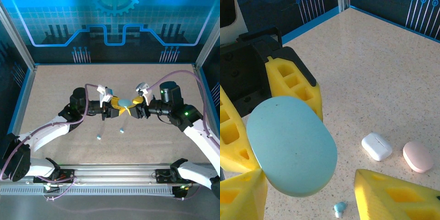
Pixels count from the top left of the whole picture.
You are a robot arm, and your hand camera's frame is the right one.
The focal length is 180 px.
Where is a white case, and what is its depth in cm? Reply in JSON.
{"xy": [377, 146], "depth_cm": 36.8}
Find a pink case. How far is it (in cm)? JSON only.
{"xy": [417, 157], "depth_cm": 33.4}
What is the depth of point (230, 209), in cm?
5.6
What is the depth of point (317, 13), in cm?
79.8
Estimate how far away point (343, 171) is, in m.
0.375
